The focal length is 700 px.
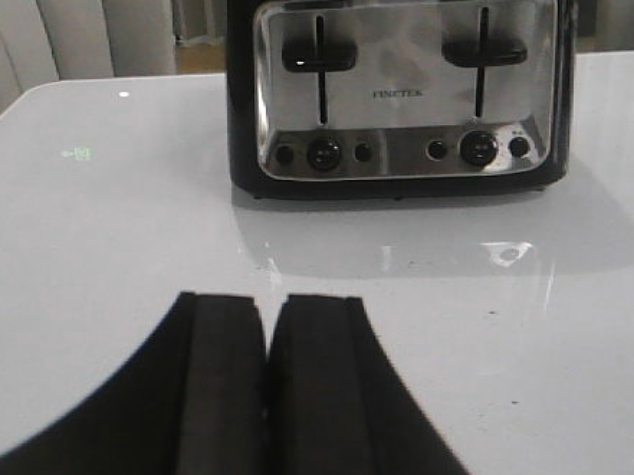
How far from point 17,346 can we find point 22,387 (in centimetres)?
4.0

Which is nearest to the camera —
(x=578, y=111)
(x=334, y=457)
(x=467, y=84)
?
(x=334, y=457)

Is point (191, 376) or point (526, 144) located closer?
point (191, 376)

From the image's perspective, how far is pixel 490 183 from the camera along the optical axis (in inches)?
21.52

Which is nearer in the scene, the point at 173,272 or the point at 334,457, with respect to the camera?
the point at 334,457

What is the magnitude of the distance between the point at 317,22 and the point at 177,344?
0.427 meters

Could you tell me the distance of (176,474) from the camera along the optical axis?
0.247 ft

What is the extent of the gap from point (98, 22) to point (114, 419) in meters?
1.610

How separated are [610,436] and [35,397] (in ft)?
0.951

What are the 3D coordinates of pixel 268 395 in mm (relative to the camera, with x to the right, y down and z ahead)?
(-6, 20, 93)

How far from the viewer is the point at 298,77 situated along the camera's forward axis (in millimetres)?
510

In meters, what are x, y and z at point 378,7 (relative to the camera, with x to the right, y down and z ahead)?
(0.043, -0.161, 0.488)

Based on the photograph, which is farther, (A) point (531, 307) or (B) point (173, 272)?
(B) point (173, 272)

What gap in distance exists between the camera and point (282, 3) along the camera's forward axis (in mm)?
484

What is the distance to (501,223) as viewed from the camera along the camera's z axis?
53.5 cm

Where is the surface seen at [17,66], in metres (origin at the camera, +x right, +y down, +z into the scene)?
(-0.631, -0.359, 1.438)

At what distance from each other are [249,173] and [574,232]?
0.243 m

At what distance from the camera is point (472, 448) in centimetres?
34.6

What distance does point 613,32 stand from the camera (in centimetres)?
160.3

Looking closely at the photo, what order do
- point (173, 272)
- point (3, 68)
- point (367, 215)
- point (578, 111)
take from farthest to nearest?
point (3, 68), point (578, 111), point (367, 215), point (173, 272)

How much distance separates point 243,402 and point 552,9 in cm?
47.4

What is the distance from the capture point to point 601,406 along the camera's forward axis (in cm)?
36.9

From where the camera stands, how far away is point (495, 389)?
380mm
